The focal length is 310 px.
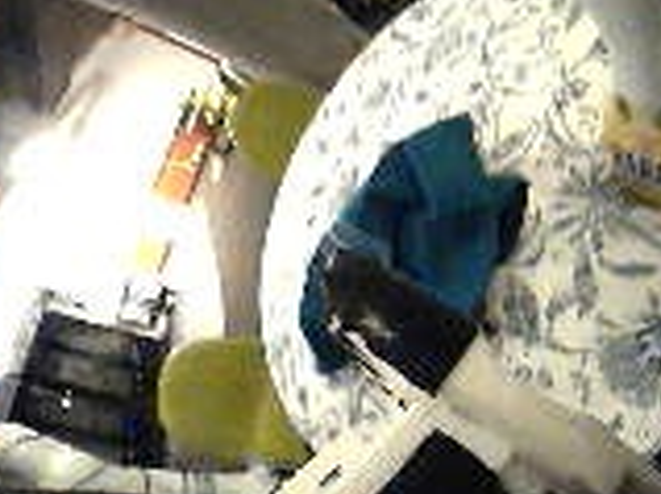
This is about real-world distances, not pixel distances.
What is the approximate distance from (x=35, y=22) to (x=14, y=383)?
128.35 inches

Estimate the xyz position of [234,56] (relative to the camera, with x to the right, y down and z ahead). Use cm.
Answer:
(-52.2, -113.5, 162.5)

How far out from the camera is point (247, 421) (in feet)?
3.49

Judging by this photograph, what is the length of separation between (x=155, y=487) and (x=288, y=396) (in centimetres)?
28.4

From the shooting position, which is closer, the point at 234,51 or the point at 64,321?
the point at 234,51

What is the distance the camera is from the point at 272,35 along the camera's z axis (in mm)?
1550

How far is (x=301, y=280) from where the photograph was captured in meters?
0.65

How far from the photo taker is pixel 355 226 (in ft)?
1.32

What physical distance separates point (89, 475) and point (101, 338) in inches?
146.81

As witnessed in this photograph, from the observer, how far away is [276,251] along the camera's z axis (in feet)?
2.54

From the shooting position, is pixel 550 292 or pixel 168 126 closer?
pixel 550 292

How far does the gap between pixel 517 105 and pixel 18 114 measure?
120.69 inches

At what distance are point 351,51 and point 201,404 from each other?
199.9cm

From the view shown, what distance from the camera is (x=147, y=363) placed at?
331.2 centimetres

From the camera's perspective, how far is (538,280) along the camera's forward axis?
31.5cm

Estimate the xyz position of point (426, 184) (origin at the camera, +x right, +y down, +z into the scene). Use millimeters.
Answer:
(103, -66, 336)

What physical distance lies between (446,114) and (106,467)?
0.76 meters

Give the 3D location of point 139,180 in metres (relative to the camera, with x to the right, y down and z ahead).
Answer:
(-3.000, -1.083, 4.375)

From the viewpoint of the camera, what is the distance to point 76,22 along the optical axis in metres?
1.70

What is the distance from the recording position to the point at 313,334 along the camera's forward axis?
1.478ft

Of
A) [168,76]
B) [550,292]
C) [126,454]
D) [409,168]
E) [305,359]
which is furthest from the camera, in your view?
[168,76]

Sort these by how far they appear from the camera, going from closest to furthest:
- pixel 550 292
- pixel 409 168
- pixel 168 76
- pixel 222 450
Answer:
pixel 550 292, pixel 409 168, pixel 222 450, pixel 168 76

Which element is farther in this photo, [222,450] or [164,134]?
[164,134]
